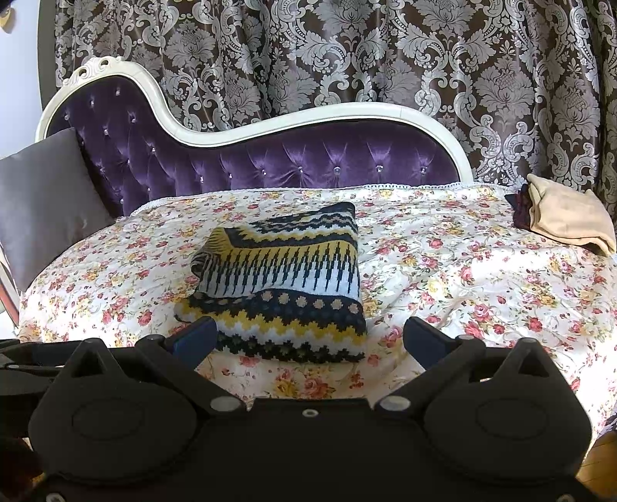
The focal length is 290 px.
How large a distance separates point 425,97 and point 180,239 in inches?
23.93

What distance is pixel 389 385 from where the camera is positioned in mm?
215

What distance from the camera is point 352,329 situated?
25.5 cm

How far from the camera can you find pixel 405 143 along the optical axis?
0.57 metres

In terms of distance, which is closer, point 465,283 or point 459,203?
point 465,283

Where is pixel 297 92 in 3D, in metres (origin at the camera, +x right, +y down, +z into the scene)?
(-0.034, -0.382, 0.603)

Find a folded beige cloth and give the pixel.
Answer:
(570,218)

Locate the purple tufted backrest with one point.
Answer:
(309, 166)

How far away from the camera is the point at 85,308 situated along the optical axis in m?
0.36

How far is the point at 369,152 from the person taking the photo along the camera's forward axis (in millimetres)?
592

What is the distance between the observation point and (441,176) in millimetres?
586

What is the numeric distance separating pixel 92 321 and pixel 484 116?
0.86 metres

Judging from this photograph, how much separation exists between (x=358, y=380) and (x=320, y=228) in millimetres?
203

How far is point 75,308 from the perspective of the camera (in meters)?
0.36

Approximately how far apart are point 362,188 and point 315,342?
43.0 cm

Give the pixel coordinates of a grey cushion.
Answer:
(42, 204)

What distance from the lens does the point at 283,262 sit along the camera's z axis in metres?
0.32

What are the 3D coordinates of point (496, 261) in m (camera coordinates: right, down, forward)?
(0.247, 0.009, 0.329)

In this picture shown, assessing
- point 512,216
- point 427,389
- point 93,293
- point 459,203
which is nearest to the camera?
point 427,389

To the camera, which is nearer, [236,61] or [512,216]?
[512,216]
